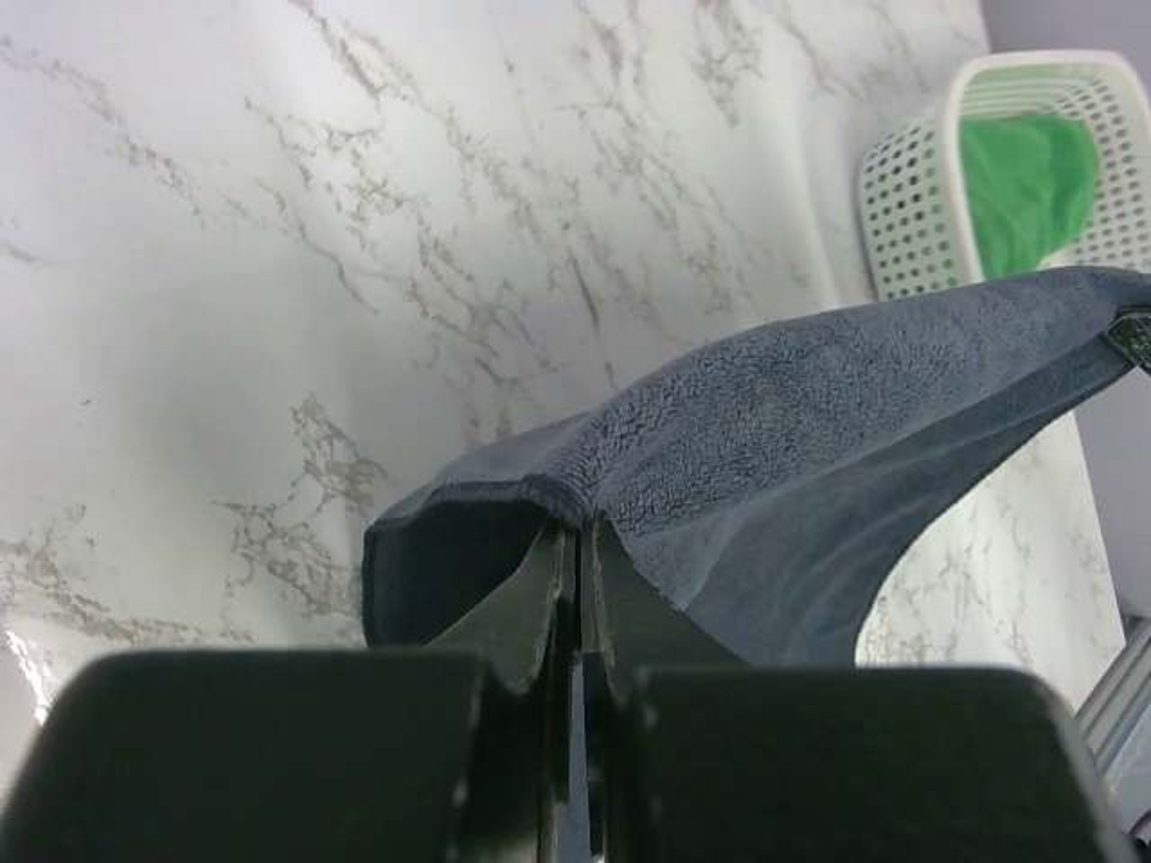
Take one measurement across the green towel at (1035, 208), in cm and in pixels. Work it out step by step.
Physical size ~ 12.0 cm
Edges: (1023, 118), (1043, 258)
Apparent size = sqrt((1043 - 1023)**2 + (258 - 118)**2) = 141 px
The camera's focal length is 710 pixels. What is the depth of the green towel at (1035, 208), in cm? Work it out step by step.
Distance from the camera = focal length * physical size / apparent size = 710 * 12.0 / 141 = 60.4 cm
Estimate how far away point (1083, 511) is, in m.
0.678
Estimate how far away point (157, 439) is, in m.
0.259
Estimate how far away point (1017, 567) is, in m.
0.601
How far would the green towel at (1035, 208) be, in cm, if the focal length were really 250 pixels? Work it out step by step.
Distance from the camera = focal length * physical size / apparent size = 250 * 12.0 / 141 = 21.3 cm
